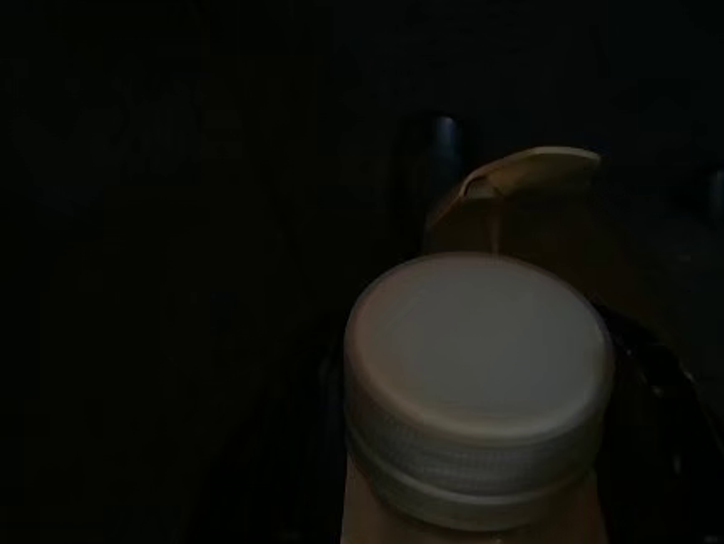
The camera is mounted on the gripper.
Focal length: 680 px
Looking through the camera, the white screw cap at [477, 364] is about 0.08 metres away.
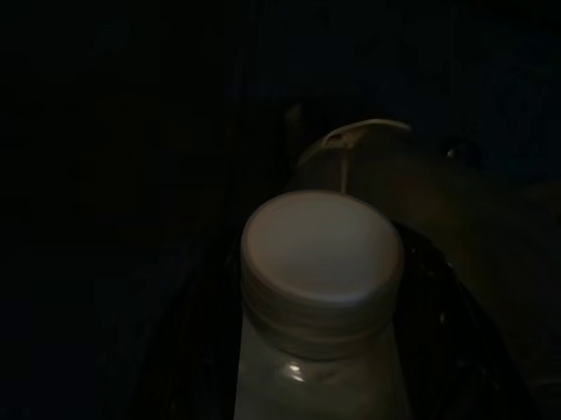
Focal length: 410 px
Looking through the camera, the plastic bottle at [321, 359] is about 0.09 metres away.
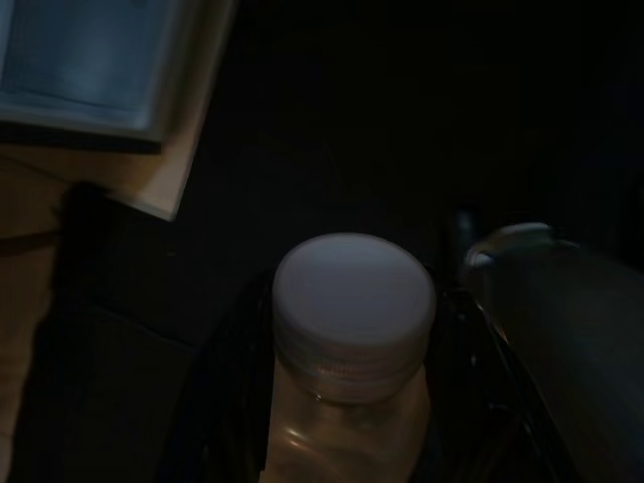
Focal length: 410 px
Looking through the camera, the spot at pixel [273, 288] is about 0.09 metres away.
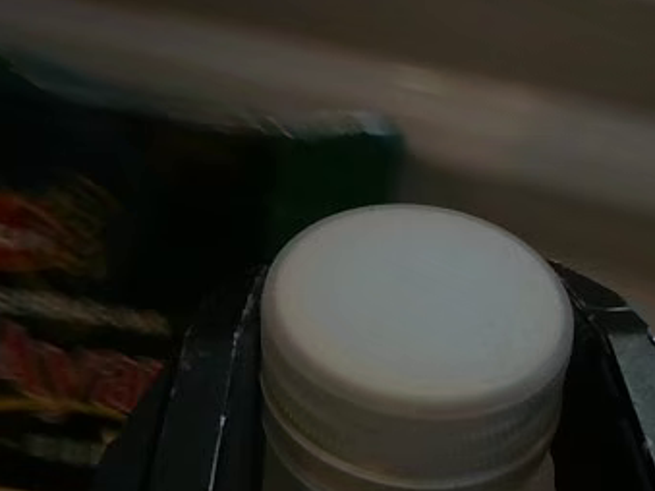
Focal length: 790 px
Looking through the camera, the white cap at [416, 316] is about 0.08 metres away.
